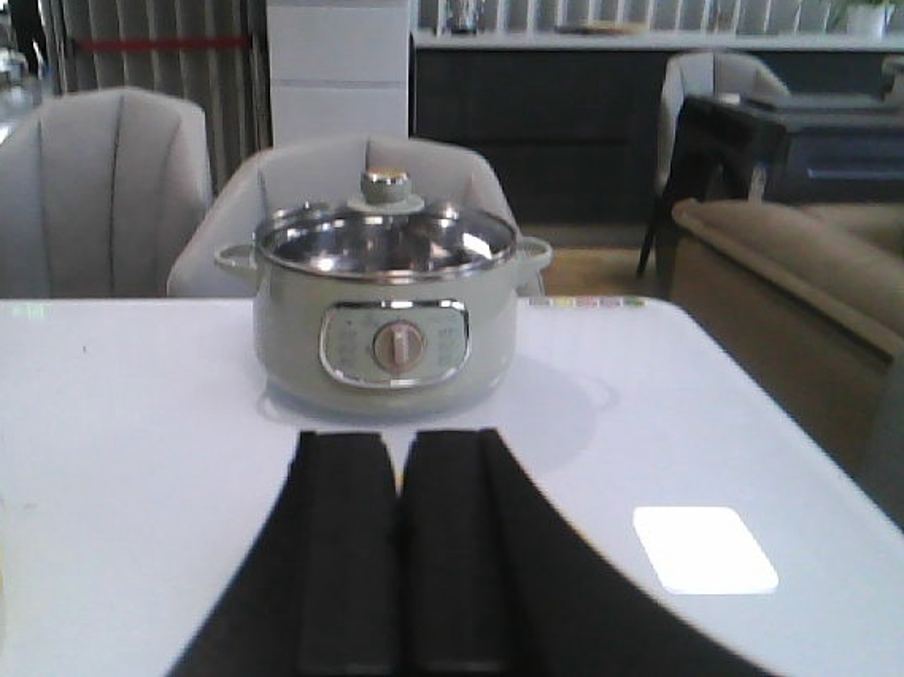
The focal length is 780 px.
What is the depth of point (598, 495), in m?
0.580
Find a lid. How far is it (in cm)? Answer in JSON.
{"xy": [358, 239], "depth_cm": 68.9}
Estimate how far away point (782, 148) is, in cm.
173.7
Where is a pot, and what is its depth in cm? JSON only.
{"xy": [386, 288], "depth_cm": 60.2}
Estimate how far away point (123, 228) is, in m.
1.540
